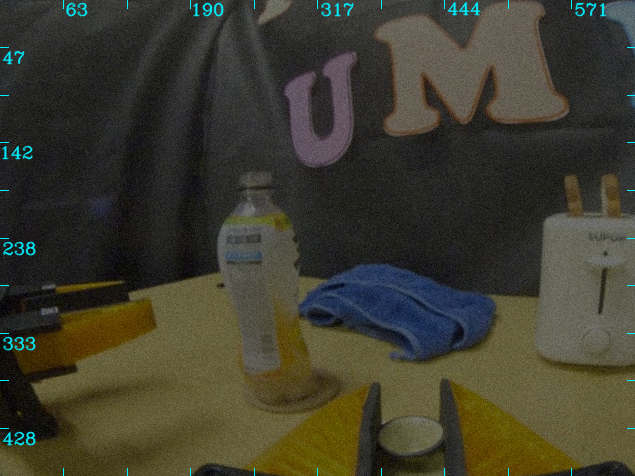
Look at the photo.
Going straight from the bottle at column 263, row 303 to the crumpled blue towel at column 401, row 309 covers 22 centimetres.
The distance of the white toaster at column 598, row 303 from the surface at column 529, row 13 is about 64 centimetres.
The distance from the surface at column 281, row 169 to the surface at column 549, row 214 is 67 centimetres.
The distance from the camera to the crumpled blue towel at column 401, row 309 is 41 centimetres.
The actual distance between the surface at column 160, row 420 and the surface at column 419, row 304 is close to 34 centimetres.
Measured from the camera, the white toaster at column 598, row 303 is 25 centimetres away.
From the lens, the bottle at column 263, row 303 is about 25 centimetres away.
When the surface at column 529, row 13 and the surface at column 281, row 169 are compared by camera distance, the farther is the surface at column 281, row 169.
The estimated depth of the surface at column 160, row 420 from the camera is 26 centimetres.
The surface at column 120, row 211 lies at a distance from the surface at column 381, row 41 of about 92 centimetres.
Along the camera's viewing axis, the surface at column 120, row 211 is 98 centimetres out.
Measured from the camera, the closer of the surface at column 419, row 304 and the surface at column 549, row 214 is the surface at column 419, row 304.
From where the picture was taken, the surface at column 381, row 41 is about 68 centimetres away.
